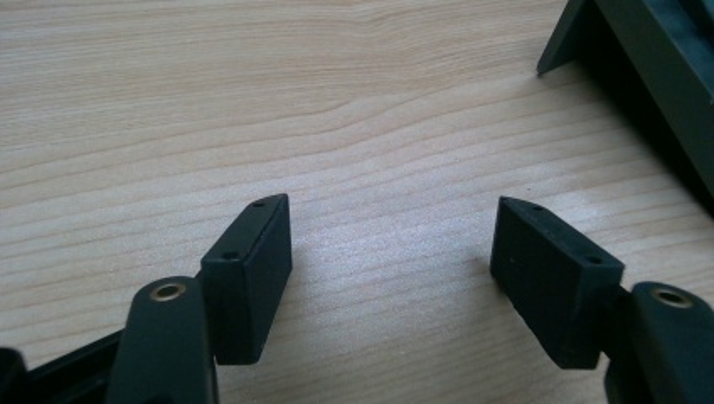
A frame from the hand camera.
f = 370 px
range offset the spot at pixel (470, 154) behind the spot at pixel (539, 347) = 0.032 meters
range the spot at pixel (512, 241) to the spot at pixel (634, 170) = 0.077 meters
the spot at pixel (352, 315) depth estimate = 0.102 meters
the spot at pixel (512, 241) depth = 0.085 meters
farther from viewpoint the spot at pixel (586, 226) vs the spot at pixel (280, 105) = The spot at pixel (280, 105)
